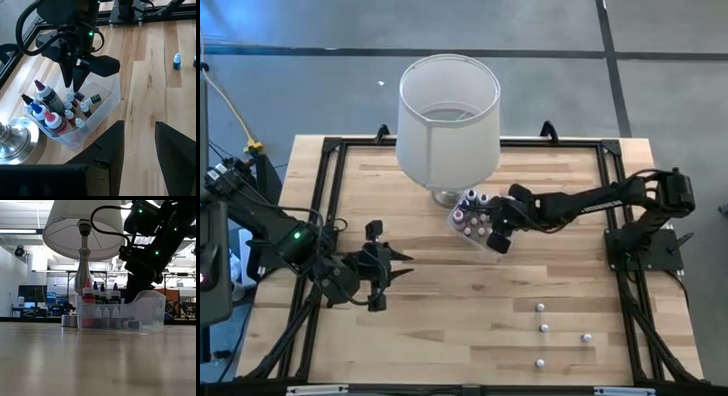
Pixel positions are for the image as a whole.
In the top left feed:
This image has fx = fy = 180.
Operator: camera to the tub at (x=105, y=102) distance pls
(Unit: mm) Roughly is fine.
Robot: 409
Operator: What depth does the camera see the point at (x=72, y=157) at? (Unit: mm) Roughly is fine.
Robot: 402
Operator: Camera distance of the point at (x=175, y=90)? (Unit: mm) Roughly is fine.
Robot: 431
Operator: Camera distance of the point at (x=167, y=162)? (Unit: mm) Roughly is fine.
Robot: 80
Operator: From the camera's point of view, which is nearer: the point at (x=183, y=146) or the point at (x=24, y=144)?
Robot: point at (x=183, y=146)
